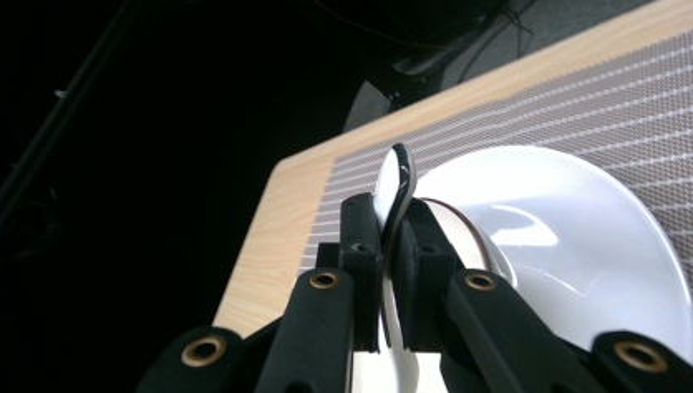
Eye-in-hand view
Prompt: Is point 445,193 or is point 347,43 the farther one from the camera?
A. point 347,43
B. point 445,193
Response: A

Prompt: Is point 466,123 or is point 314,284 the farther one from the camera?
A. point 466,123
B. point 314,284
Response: A

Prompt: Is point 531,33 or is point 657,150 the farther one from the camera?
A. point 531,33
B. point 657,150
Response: A

